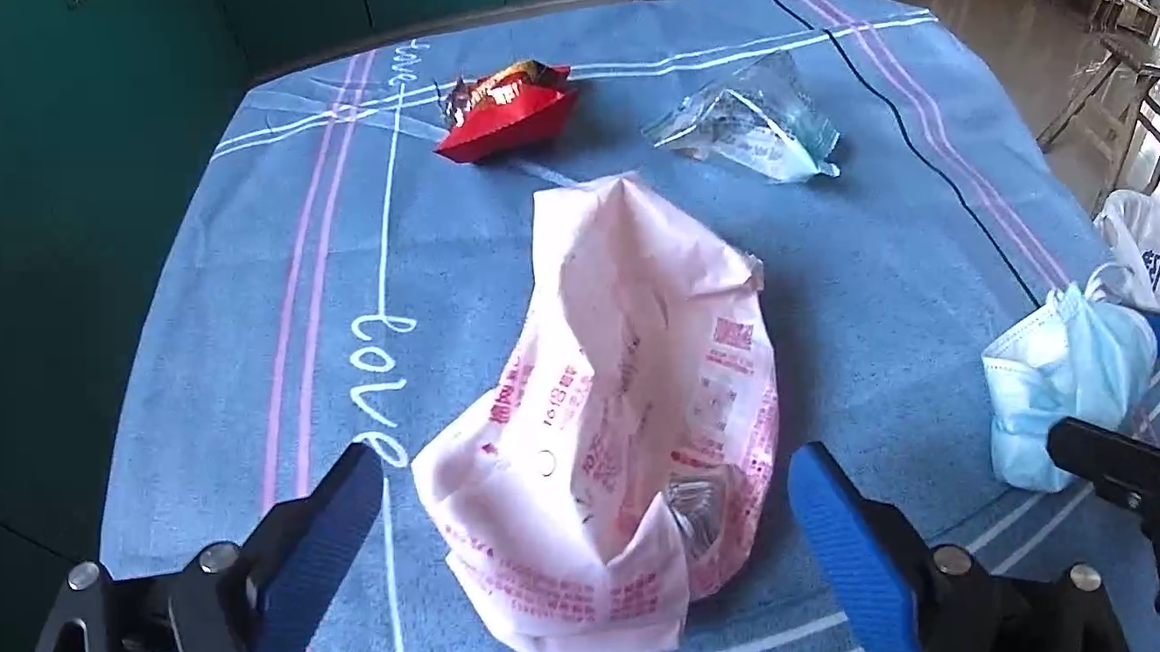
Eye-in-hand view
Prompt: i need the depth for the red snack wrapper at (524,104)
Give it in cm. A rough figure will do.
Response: 23 cm from the camera.

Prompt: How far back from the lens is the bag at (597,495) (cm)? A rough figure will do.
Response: 11 cm, roughly.

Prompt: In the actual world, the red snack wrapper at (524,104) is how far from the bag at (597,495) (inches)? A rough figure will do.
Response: I get 7 in.

